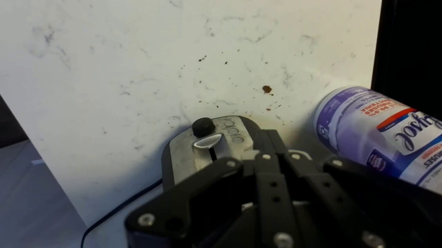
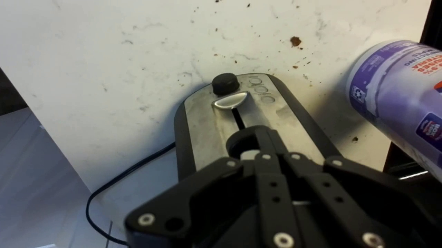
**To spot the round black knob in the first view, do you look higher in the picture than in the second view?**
No.

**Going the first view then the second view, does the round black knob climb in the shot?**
Yes.

